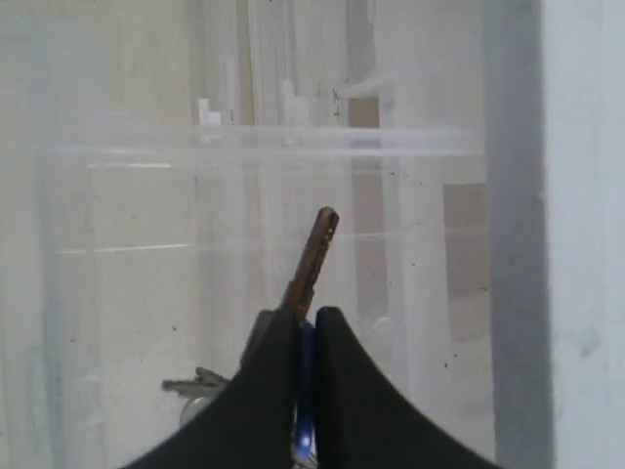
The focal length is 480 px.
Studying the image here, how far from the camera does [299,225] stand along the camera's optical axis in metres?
0.33

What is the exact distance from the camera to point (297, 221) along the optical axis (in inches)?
13.01

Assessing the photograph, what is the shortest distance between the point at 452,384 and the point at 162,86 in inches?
12.07

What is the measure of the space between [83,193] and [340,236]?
0.17 metres

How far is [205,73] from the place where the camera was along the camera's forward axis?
0.30 meters

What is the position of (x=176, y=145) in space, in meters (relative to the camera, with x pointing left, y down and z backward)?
(0.083, -0.041, -0.295)

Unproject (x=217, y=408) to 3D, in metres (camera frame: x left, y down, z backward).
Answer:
(0.014, 0.030, -0.074)

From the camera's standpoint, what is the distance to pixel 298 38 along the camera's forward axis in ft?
1.07

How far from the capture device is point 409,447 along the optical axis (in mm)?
64

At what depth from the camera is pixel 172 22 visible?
11.48 inches

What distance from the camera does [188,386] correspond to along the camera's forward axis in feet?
0.99

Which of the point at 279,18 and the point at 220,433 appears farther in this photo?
the point at 279,18

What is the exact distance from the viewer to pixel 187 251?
30.0 cm

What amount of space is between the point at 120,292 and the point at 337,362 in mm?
227

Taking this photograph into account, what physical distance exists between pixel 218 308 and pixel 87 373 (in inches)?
3.19

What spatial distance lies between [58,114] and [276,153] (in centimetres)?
13.0

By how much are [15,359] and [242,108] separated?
0.19m

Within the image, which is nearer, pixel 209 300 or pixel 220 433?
pixel 220 433

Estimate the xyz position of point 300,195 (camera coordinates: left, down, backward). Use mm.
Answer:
(8, -11, -331)

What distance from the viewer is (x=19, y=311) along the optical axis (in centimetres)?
26.0
